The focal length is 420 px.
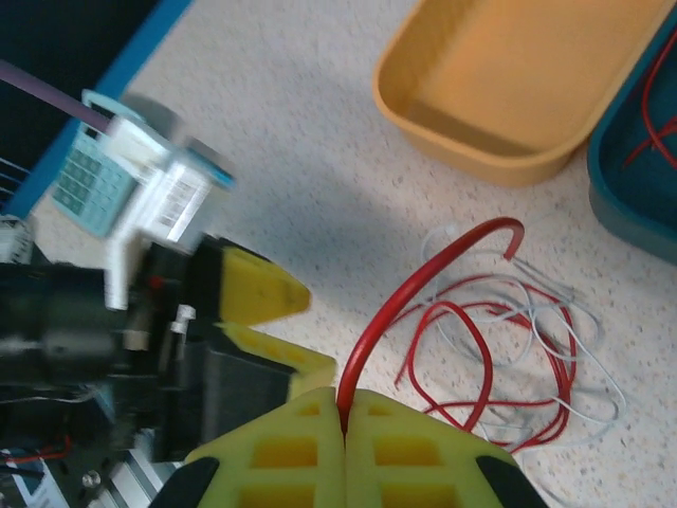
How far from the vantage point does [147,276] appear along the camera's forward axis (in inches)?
7.57

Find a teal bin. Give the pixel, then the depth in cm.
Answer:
[645,180], 29.0 cm

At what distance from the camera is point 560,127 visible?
321mm

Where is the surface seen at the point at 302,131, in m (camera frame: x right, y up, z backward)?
(-0.038, 0.126, -0.412)

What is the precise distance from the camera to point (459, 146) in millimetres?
280

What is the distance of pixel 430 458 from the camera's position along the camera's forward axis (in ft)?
0.227

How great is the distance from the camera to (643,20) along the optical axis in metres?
0.319

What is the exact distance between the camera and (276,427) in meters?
0.073

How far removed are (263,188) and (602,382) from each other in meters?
0.321

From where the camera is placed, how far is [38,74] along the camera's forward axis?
1.695ft

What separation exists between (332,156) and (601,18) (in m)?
0.248

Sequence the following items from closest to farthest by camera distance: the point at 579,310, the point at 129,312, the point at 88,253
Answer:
the point at 129,312
the point at 579,310
the point at 88,253

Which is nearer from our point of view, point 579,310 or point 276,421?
point 276,421

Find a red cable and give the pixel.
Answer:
(423, 280)

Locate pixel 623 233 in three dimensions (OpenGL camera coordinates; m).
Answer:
(0.183, 0.016, -0.265)

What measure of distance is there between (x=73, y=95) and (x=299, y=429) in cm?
65.1

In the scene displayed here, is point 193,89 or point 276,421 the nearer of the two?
point 276,421

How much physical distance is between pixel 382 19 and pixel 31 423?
1.658 ft

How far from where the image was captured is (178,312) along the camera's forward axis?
19.8 centimetres
